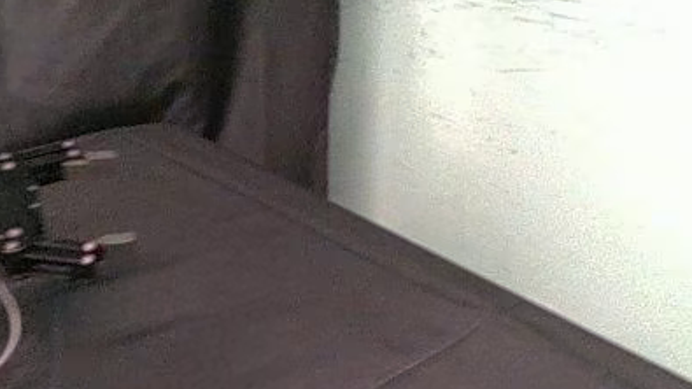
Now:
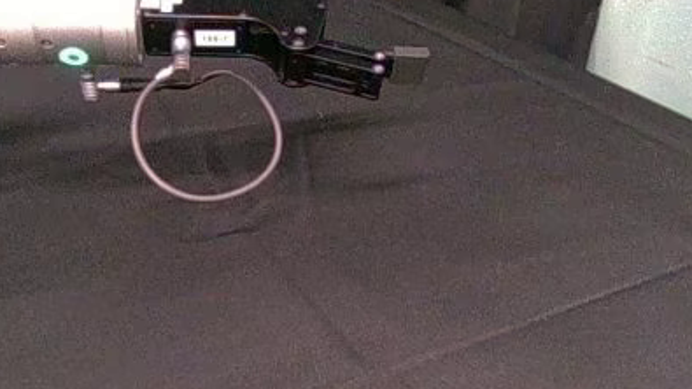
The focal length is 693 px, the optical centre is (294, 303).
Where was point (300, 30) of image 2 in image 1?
[14, 232]
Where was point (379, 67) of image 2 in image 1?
[88, 257]
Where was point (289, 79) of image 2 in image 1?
[12, 274]
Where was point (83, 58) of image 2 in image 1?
out of view
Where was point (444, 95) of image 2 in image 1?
[194, 236]
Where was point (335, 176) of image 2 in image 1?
[88, 334]
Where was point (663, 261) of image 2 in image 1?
[366, 380]
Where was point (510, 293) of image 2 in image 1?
out of view
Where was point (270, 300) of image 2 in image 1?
out of view
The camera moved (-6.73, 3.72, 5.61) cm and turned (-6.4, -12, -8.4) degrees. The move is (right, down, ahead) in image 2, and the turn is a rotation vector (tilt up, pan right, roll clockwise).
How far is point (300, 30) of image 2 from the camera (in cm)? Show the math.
In image 1: (14, 232)
Lens distortion: small
Without the rotation = (14, 232) rotated by (6.4, 12, 8.4) degrees = (186, 130)
Disparity in x = 186 − 300 = -114 px
Pixels from centre = 186 − 294 = -108 px
Depth = (focal length × move right − pixels from centre × move ahead) / disparity = (693 × (-6.73) − (-108) × 5.61) / (-114) = (-4663.89 − (-605.88)) / (-114) = -4058.01 / (-114) = 35.6 cm
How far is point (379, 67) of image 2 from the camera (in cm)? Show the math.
In image 1: (88, 257)
Lens distortion: small
Without the rotation = (88, 257) rotated by (6.4, 12, 8.4) degrees = (251, 163)
Disparity in x = 251 − 379 = -128 px
Pixels from centre = 251 − 294 = -43 px
Depth = (focal length × move right − pixels from centre × move ahead) / disparity = (693 × (-6.73) − (-43) × 5.61) / (-128) = (-4663.89 − (-241.23)) / (-128) = -4422.66 / (-128) = 34.6 cm
